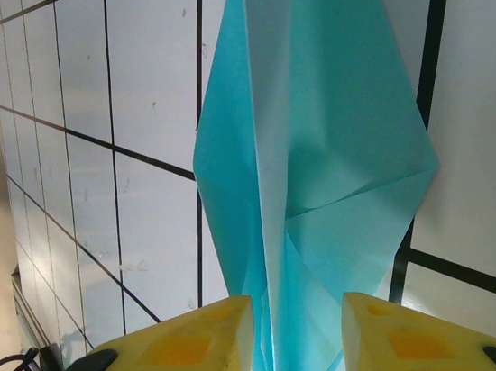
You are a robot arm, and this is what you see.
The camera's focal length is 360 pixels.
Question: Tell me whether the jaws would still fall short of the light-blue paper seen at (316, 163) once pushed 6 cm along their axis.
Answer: No

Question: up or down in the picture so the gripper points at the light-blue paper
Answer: Up

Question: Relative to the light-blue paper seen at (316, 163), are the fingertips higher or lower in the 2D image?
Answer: Lower

